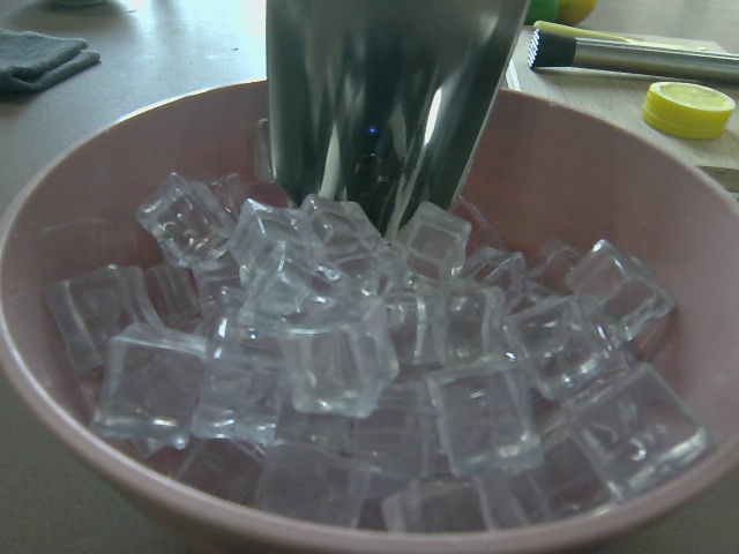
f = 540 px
depth check: the point at column 176, row 483 vs the point at column 131, row 201, which is farther the point at column 131, row 201
If you measured from the camera, would the point at column 83, row 247 or the point at column 637, row 504 be closer? the point at column 637, row 504
the depth at the point at column 583, row 307? approximately 16.7 cm
camera to the point at column 243, row 498 distance pls approximately 13.1 cm
Estimate depth: the point at column 32, row 528. approximately 16.7 cm
For the log: distance between the point at column 583, row 307 and the point at column 131, row 201? approximately 15.4 cm
Please determine how far apart the point at column 243, row 498 and the point at column 637, row 504 are. approximately 8.9 cm
